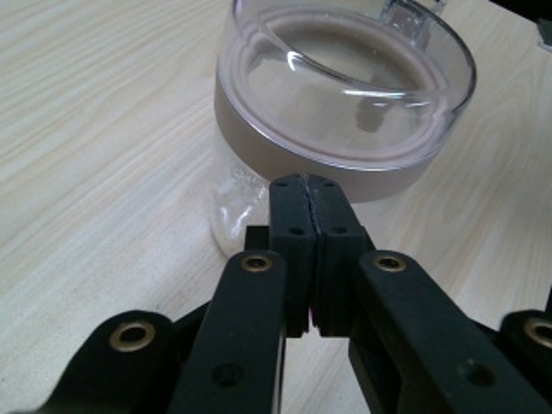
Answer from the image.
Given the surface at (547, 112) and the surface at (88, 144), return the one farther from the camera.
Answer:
The surface at (547, 112)
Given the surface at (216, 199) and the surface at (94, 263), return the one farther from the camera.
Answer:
The surface at (216, 199)
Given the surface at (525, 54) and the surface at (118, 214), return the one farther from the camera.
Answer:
The surface at (525, 54)
